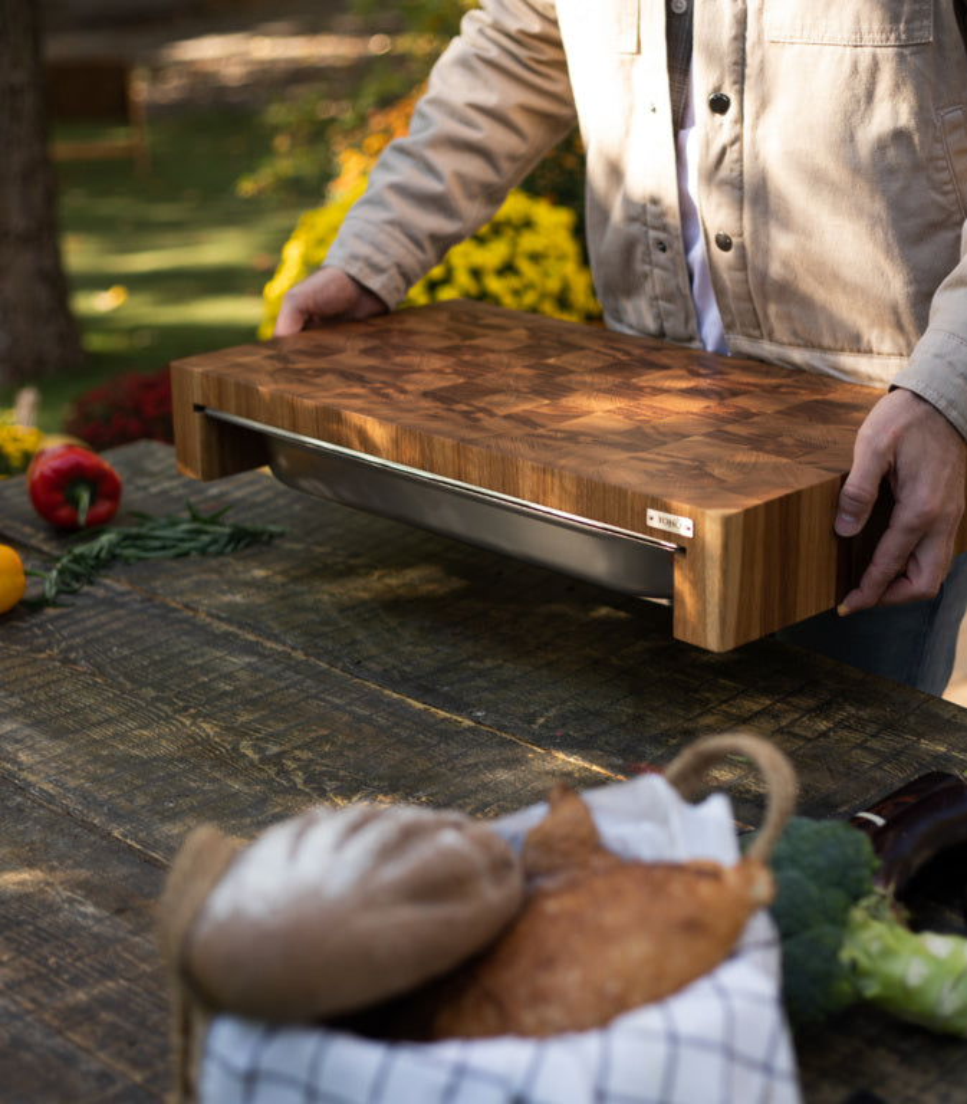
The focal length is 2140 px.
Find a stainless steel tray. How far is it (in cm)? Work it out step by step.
Position in the image: (467, 512)
Endpoints: (209, 413), (670, 577)
Size in pixels = √((670 - 209)² + (577 - 413)²) = 489 px
True size ≈ 34.4 cm
Depth = focal length · true size / size in pixels = 2140 · 34.4 / 489 = 150.5 cm
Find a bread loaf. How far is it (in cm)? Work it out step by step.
Position in the image: (346, 910)
Endpoints: (180, 965), (516, 858)
Size in pixels = √((516 - 180)² + (965 - 858)²) = 353 px
True size ≈ 16.6 cm
Depth = focal length · true size / size in pixels = 2140 · 16.6 / 353 = 100.6 cm
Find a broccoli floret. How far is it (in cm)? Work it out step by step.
Position in the image: (818, 912)
Endpoints: (811, 1021), (824, 821)
Size in pixels = √((824 - 811)² + (1021 - 821)²) = 200 px
True size ≈ 10.7 cm
Depth = focal length · true size / size in pixels = 2140 · 10.7 / 200 = 114.5 cm
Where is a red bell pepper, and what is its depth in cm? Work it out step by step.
Position in the image: (73, 486)
Endpoints: (29, 465), (117, 509)
Size in pixels = √((117 - 29)² + (509 - 465)²) = 98 px
True size ≈ 8.5 cm
Depth = focal length · true size / size in pixels = 2140 · 8.5 / 98 = 185.6 cm
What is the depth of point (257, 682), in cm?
154.5
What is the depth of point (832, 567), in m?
1.413
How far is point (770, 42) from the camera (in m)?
1.554
